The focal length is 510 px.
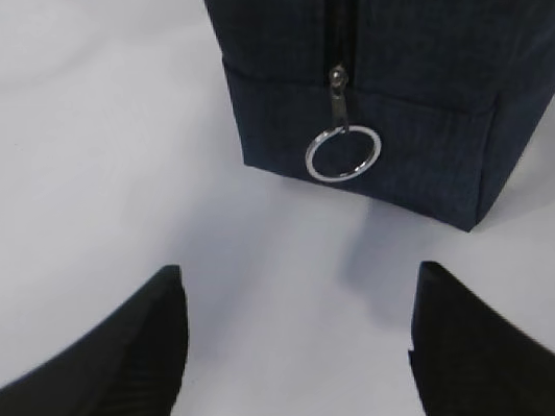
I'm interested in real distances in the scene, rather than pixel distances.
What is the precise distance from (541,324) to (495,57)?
0.121 metres

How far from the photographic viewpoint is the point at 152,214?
298 mm

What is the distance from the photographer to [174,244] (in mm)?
284

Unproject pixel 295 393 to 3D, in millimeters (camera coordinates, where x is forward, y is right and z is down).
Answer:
(228, 8, 81)

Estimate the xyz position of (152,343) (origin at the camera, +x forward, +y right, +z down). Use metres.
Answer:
(0.097, -0.023, 0.025)

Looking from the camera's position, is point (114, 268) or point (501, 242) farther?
point (114, 268)

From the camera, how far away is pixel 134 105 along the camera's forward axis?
0.343 m

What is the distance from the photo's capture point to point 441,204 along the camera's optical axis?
0.740 feet

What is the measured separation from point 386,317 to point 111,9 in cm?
31.9

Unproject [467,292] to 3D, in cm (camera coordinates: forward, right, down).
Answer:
(10.1, 3.8, 1.7)

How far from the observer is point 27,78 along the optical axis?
39.6cm

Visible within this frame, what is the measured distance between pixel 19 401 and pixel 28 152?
32.3 cm

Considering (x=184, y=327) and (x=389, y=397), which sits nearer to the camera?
(x=184, y=327)

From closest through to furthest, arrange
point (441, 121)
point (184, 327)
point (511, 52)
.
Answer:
point (184, 327)
point (511, 52)
point (441, 121)

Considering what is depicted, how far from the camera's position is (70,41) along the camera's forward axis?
0.400m

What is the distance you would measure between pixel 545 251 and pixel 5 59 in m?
0.410

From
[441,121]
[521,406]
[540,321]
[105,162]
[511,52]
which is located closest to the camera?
[521,406]

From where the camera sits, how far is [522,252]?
22.3 centimetres

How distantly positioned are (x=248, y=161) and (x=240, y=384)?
105mm

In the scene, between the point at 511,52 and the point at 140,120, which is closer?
the point at 511,52

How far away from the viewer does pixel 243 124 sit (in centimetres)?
21.9

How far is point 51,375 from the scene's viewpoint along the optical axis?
77 mm

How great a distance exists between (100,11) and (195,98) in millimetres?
142
